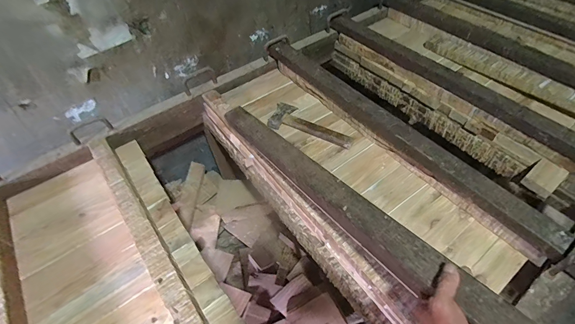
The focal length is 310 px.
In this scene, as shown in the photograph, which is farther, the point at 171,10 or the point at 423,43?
the point at 423,43

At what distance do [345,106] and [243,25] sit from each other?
54.7 centimetres

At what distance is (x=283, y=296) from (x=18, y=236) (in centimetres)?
84.4

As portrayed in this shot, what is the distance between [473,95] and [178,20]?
96.9 cm

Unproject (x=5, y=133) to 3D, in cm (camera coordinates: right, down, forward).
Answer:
(-81.8, -8.4, 94.4)

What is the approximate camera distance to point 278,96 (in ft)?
3.74

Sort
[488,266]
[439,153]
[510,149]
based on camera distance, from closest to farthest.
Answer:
[488,266], [439,153], [510,149]

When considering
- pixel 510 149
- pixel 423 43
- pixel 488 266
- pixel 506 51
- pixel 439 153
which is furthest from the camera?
pixel 423 43

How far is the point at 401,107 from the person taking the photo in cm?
118.2

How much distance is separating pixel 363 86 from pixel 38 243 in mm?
1204

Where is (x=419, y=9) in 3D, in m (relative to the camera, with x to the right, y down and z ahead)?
(0.560, -0.648, 1.281)

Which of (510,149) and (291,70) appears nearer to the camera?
(510,149)

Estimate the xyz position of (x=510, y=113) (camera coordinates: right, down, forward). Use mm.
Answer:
(647, -139, 864)

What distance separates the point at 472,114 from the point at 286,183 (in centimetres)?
64.5

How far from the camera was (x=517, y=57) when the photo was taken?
103.5cm

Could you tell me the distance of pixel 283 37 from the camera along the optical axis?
1180 mm

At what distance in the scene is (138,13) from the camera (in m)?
0.94

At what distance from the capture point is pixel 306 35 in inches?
54.06

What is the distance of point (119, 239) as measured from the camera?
2.672ft

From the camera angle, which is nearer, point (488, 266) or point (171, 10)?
point (488, 266)

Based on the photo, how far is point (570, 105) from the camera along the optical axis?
35.32 inches

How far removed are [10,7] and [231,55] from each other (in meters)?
0.64

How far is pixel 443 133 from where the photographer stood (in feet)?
3.55
